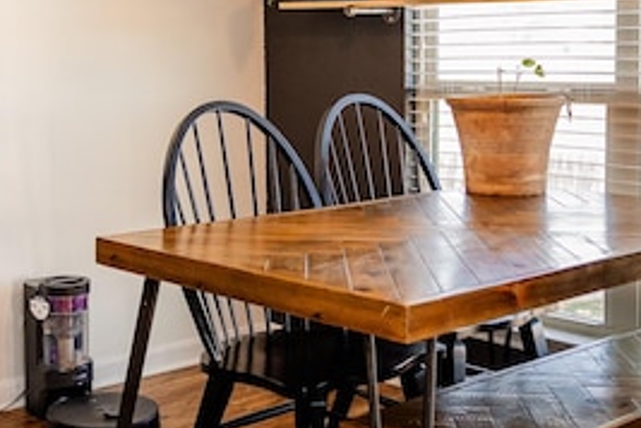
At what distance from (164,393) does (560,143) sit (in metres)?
1.57

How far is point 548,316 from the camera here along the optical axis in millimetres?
3548

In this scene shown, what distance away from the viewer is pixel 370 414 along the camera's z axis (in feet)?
6.70

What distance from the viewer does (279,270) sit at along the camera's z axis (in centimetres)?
198

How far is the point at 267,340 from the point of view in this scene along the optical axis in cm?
268

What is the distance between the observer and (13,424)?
133 inches

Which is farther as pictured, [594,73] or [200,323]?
[594,73]

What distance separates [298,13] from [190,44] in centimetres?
45

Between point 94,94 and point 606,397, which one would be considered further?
point 94,94

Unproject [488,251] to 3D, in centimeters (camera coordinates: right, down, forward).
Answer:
(33, 7, 221)

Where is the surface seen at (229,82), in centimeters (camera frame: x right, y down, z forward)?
(-36, -51, 415)

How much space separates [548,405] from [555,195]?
0.82 m

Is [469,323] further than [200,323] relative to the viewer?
No

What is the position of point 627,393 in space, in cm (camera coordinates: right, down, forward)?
(66, 38, 244)

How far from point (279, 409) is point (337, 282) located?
801mm

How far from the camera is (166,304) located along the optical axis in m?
4.05

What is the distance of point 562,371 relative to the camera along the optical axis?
2.59 m

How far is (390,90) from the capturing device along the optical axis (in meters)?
3.86

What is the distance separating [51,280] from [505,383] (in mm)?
1625

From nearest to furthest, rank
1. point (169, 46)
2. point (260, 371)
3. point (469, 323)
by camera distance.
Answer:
point (469, 323) → point (260, 371) → point (169, 46)

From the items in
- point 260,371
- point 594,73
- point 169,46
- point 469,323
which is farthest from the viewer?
point 169,46

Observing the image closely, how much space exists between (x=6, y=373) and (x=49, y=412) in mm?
315

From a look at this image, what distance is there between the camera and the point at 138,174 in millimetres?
3880
